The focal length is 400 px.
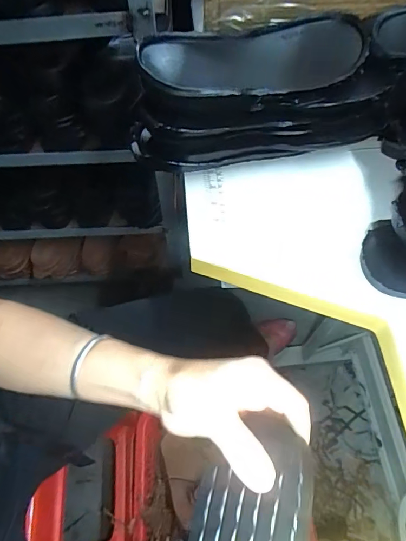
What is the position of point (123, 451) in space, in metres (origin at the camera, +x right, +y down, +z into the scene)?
(-0.181, 0.410, 0.907)

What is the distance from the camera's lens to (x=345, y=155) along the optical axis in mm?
535

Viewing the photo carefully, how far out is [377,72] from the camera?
47.7cm

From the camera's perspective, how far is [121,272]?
1.176 meters

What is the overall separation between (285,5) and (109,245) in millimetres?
787

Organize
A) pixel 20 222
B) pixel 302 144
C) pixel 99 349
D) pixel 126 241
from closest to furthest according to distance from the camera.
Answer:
pixel 99 349
pixel 302 144
pixel 20 222
pixel 126 241

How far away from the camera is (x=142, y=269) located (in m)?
1.174

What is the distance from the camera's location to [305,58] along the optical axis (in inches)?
19.41

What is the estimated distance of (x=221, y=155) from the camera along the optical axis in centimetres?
47.8

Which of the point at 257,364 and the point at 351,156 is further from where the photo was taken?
the point at 351,156

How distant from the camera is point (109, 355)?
1.102ft

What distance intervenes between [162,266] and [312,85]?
0.771m

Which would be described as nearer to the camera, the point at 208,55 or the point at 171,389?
the point at 171,389

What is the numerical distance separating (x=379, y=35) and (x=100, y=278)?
35.94 inches

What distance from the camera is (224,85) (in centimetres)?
44.7

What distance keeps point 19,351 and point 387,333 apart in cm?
37.4

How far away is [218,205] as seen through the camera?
508 millimetres

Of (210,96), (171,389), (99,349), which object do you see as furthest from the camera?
(210,96)

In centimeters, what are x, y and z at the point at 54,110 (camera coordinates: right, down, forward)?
(-25.0, -27.1, 67.5)

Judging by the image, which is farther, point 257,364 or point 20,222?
point 20,222

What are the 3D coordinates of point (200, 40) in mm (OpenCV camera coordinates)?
(-3, -278, 484)

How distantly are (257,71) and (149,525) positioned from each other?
35.95 inches

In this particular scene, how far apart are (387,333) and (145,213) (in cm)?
61.3
